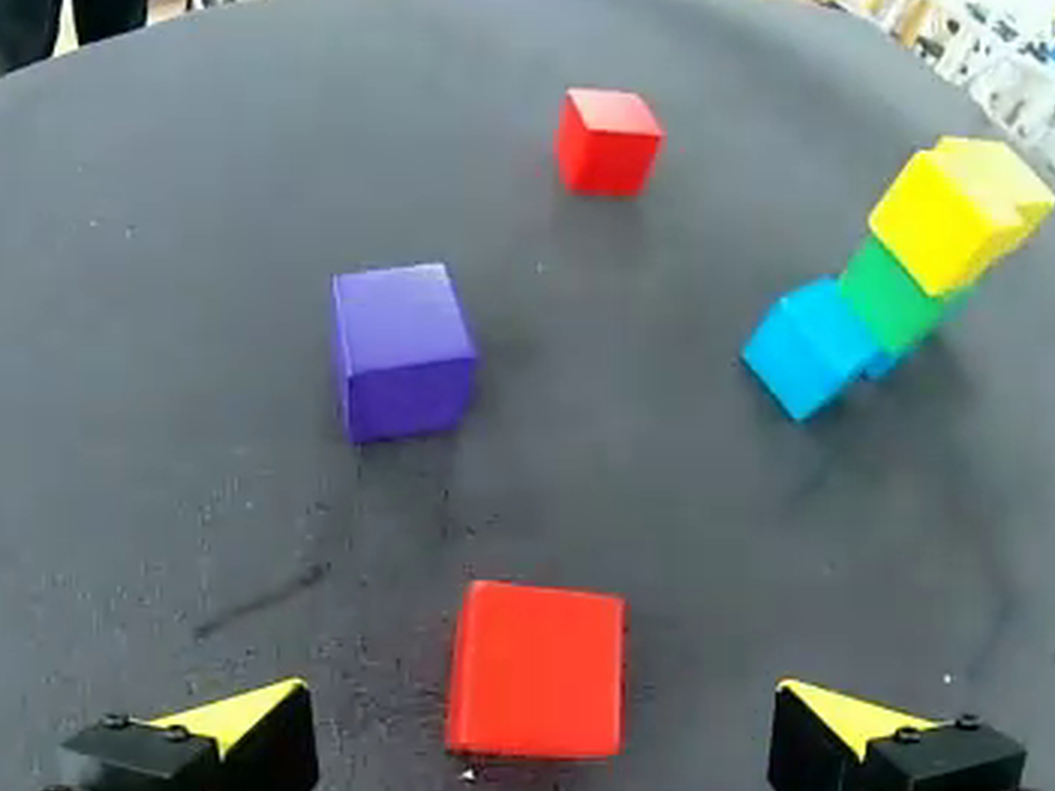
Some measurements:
Looking at the picture, what's the actual width of the purple cube seen at [401, 350]? Use meters.

The span of the purple cube seen at [401, 350] from edge to edge is 0.030 m.

How far back from the lens is the purple cube seen at [401, 350]? Use meters.

From where the picture was taken, the purple cube seen at [401, 350] is about 0.132 m away.

